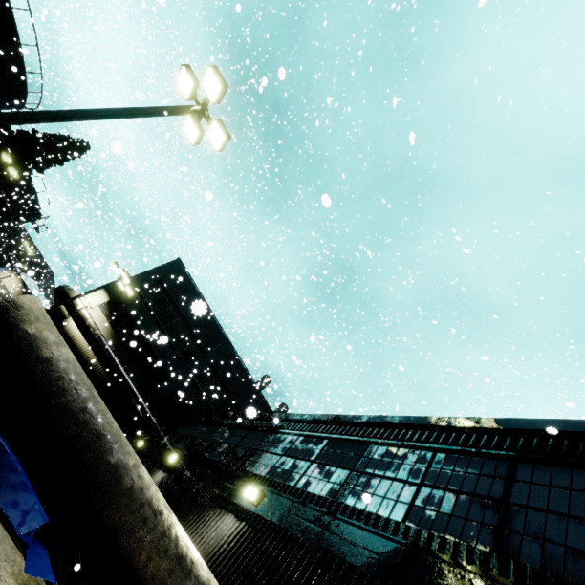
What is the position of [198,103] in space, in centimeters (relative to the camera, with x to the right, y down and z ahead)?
(-282, -560, 901)

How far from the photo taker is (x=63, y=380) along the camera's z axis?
398cm

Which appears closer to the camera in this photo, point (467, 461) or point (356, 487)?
point (467, 461)

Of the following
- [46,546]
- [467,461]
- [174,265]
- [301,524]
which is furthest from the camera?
[174,265]

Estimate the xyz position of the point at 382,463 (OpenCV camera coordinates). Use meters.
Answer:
(1.66, 3.16, 5.70)

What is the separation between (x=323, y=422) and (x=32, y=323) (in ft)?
20.9

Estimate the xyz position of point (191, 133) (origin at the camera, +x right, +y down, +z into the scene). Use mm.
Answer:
(-3254, -5096, 9724)

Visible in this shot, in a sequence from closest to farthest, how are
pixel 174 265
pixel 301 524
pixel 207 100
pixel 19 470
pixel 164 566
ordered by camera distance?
1. pixel 164 566
2. pixel 301 524
3. pixel 19 470
4. pixel 207 100
5. pixel 174 265

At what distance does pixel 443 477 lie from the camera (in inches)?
187

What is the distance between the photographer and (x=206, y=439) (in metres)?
11.9

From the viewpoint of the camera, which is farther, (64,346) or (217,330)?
(217,330)

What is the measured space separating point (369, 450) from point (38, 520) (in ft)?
22.3

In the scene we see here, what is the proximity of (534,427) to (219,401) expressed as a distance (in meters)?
23.1

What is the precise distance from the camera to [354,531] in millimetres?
4527

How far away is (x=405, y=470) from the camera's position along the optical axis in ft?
17.2

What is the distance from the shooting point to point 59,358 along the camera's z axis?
13.4 ft

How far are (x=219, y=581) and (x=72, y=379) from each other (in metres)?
4.08

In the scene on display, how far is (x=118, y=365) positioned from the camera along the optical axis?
1972cm

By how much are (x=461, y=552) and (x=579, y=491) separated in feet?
5.09

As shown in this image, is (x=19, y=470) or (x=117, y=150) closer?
(x=117, y=150)

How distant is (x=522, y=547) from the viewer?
3416 millimetres

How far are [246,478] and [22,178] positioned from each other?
43.9 metres

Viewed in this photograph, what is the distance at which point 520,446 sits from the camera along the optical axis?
4354 millimetres
